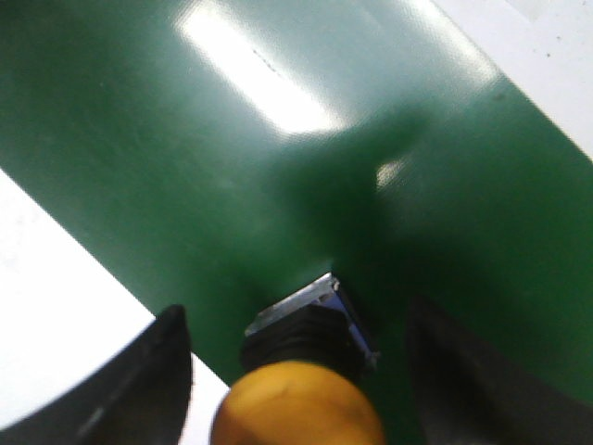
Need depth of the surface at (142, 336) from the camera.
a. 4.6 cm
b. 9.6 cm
b. 9.6 cm
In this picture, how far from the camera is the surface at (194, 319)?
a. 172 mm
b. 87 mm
a. 172 mm
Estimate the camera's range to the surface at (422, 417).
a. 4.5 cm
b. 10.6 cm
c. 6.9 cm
b. 10.6 cm
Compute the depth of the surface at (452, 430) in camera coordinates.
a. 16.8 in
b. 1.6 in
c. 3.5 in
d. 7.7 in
c. 3.5 in
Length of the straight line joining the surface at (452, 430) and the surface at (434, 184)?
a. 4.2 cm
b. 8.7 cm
b. 8.7 cm
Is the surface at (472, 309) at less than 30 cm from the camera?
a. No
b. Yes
b. Yes
